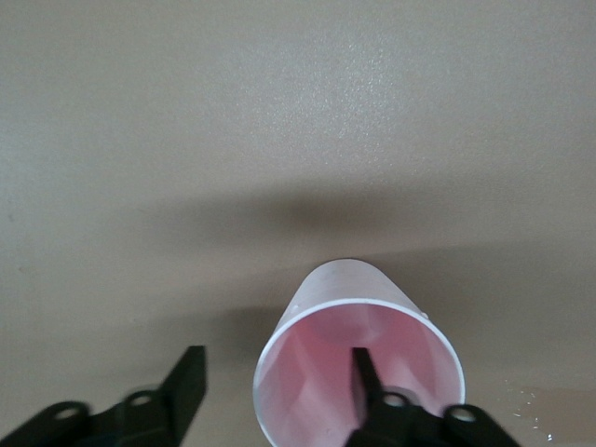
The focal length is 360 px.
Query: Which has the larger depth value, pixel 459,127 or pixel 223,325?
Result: pixel 223,325
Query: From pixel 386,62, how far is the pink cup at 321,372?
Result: about 16.0 centimeters
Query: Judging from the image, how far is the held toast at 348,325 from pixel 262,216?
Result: I can't spot any held toast.
